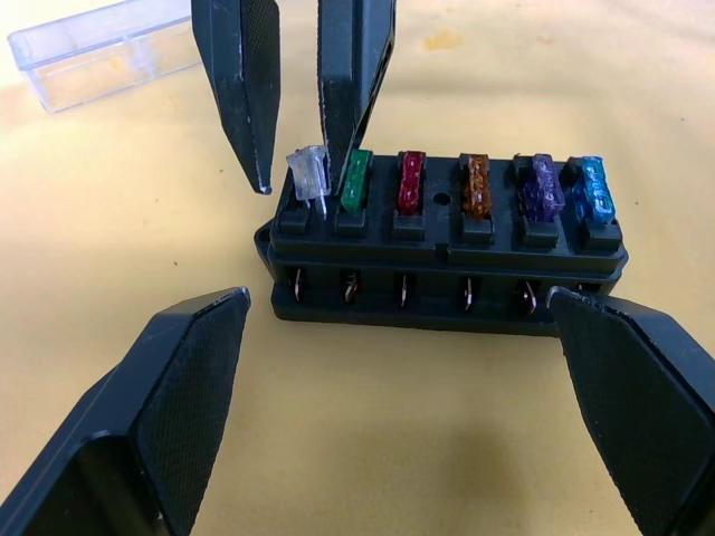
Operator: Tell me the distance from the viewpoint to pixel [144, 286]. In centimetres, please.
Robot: roughly 13.9 cm
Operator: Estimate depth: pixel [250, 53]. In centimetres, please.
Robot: roughly 10.1 cm
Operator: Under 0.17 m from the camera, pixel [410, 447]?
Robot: yes
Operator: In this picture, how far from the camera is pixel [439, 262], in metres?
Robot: roughly 0.116 m
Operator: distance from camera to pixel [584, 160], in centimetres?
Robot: roughly 11.8 cm
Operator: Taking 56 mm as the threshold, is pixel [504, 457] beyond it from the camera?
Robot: yes
